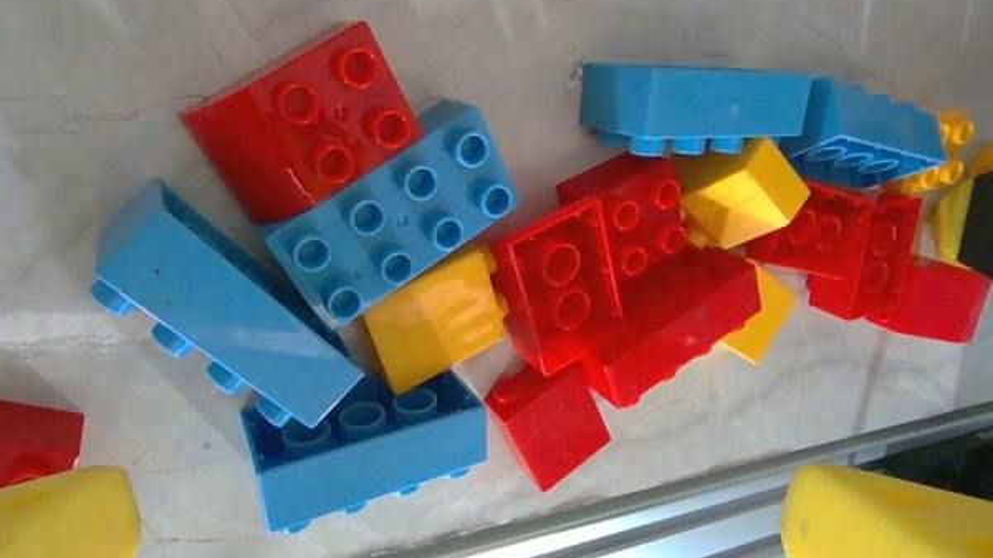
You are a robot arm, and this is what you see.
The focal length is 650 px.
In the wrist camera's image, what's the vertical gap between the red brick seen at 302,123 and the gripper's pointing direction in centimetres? Up: 3.5 centimeters
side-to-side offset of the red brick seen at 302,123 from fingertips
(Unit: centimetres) Left: 3.5 centimeters
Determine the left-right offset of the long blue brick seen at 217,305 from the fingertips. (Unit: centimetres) Left: 5.2 centimeters
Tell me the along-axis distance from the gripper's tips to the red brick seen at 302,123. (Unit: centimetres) Around 7.7 centimeters
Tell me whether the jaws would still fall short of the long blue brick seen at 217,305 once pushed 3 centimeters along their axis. Yes
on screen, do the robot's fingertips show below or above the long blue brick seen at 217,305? Below
